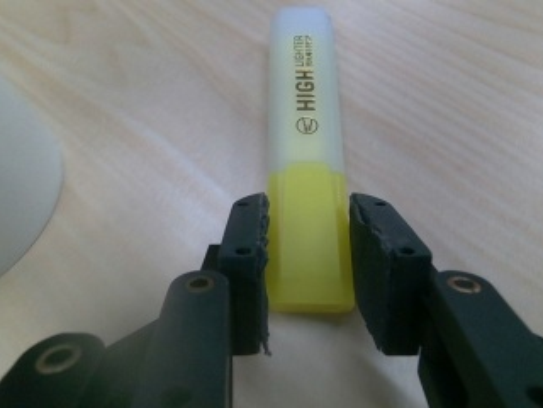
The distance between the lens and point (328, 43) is 142 millimetres.
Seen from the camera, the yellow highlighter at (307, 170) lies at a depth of 99 millimetres.
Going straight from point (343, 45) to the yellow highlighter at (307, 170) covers 86 millimetres.
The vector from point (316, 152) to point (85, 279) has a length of 79 millimetres.
